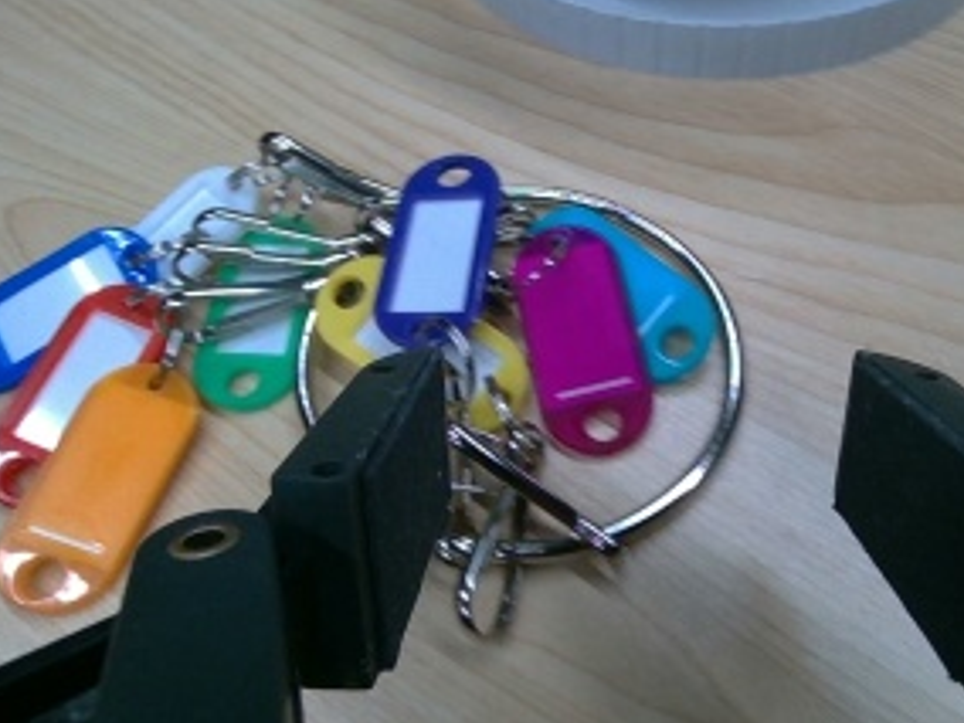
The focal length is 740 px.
If you use the blue key tag at pixel (1, 330) as a reference, is the magenta tag at pixel (578, 334) on the left or the right in the photo?

Right.

Does the magenta tag at pixel (578, 334) measure under 2 in across?

Yep.

